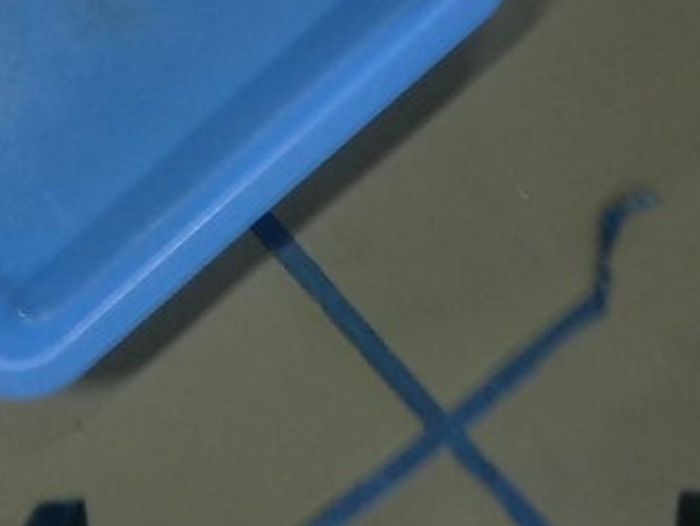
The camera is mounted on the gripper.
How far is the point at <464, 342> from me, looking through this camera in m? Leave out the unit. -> 0.372
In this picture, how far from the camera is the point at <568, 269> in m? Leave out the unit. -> 0.367
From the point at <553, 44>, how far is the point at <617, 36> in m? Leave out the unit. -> 0.023
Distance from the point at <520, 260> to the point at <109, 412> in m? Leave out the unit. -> 0.169
